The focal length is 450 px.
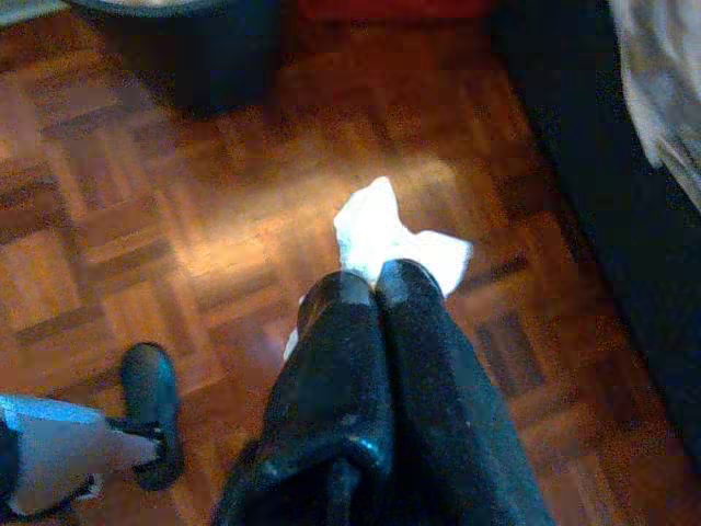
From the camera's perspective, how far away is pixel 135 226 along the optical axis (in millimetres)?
649

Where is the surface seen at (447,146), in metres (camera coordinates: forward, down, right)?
(0.698, -0.181, 0.155)

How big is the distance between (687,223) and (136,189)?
0.72m

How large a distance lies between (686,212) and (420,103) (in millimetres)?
388

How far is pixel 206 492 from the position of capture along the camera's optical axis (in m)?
0.63

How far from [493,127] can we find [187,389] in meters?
0.61

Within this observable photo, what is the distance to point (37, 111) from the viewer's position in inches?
26.44

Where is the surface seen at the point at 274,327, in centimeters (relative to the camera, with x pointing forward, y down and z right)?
(65.4, 9.7, -11.0)

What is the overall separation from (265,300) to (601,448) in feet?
1.89

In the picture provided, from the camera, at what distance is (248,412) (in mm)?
641

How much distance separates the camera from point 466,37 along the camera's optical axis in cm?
71.9

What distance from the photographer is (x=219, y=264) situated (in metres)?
0.65

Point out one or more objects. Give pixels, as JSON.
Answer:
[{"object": "white tissue", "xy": [390, 236]}]

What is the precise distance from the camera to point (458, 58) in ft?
2.34

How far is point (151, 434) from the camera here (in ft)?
1.77
